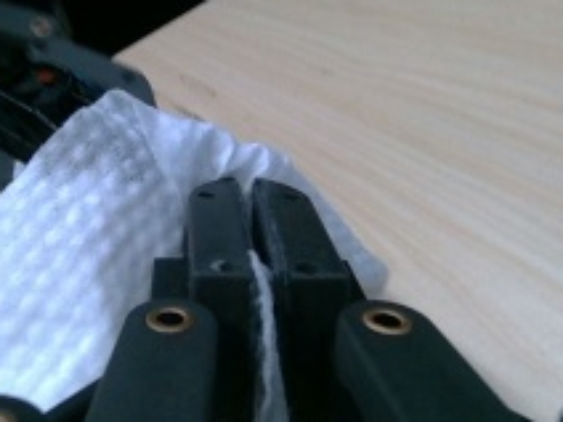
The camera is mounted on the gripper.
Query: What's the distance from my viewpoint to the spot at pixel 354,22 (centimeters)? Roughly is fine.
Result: Its depth is about 42 centimeters.
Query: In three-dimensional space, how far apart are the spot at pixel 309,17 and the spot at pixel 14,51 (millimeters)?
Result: Somewhere around 330 millimeters.
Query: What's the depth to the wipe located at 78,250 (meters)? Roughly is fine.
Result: Its depth is about 0.09 meters.
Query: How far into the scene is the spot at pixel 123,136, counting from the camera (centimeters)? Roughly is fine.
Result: 10 centimeters, roughly.
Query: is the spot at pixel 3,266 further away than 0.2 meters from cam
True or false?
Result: False
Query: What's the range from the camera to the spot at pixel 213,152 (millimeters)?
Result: About 119 millimeters from the camera.
